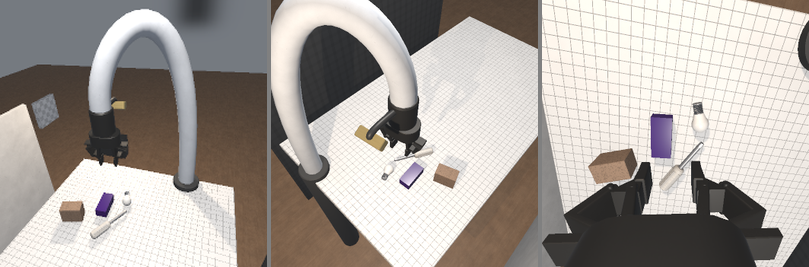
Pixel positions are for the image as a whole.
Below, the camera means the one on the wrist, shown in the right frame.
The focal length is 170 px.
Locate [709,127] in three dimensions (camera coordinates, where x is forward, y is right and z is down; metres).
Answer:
(0.311, 0.063, -0.008)

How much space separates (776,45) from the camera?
267mm

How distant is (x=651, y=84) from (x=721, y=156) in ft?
0.60

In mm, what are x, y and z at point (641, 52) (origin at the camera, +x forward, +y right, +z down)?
(277, -51, -119)

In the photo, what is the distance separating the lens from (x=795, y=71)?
0.28m

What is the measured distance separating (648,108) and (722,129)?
137 millimetres

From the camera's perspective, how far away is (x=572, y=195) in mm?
370

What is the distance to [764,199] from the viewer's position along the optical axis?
361 mm

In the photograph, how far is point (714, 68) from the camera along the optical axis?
0.28 meters

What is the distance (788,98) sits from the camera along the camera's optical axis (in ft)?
0.95

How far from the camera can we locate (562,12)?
26.5 cm

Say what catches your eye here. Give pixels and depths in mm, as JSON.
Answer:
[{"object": "bulb", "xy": [698, 119], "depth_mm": 280}, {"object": "block", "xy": [661, 135], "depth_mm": 291}, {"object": "screwdriver", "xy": [677, 170], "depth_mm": 317}, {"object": "box", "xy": [613, 166], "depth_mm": 283}]

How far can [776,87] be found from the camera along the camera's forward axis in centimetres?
28.5
